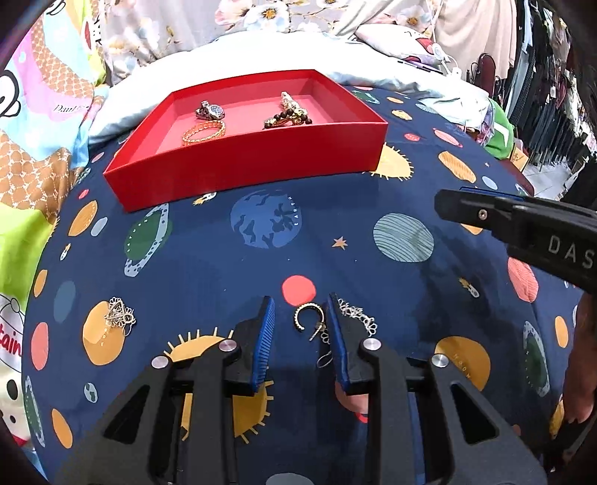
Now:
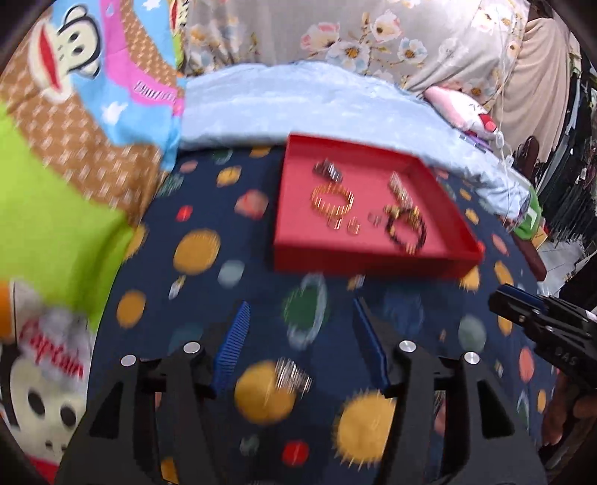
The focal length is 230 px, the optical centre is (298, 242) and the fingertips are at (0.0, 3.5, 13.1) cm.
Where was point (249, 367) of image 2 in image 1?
[91, 311]
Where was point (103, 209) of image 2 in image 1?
[23, 211]
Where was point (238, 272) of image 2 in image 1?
[101, 226]
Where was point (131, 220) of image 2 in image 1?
[50, 214]
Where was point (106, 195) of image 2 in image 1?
[28, 201]
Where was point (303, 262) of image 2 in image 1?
[147, 185]
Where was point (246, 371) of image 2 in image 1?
[89, 315]
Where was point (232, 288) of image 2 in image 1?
[94, 240]
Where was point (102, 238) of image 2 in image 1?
[22, 233]
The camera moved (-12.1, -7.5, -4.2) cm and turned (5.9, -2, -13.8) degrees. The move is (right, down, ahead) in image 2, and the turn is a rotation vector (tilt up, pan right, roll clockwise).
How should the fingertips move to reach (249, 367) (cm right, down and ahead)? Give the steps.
Match in image 1: (91, 311)
Lens distortion: too large to triangulate
Estimated depth ~ 16.0 cm
Right of the camera ~ -3.9 cm
Down from the camera ~ 9.9 cm
Offset = (right, down, depth) - fingertips = (-3.9, 9.9, 16.0) - (0.0, 3.5, 13.1) = (-3.9, 6.4, 2.9) cm
Between the fingers? no
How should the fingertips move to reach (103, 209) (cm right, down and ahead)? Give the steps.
Match in image 1: (23, 211)
Lens distortion: too large to triangulate
Estimated depth ~ 19.0 cm
Right of the camera ~ -22.4 cm
Down from the camera ~ -3.8 cm
Offset = (right, down, depth) - fingertips = (-22.4, -3.8, 19.0) - (0.0, 3.5, 13.1) = (-22.4, -7.3, 5.9) cm
Between the fingers? no
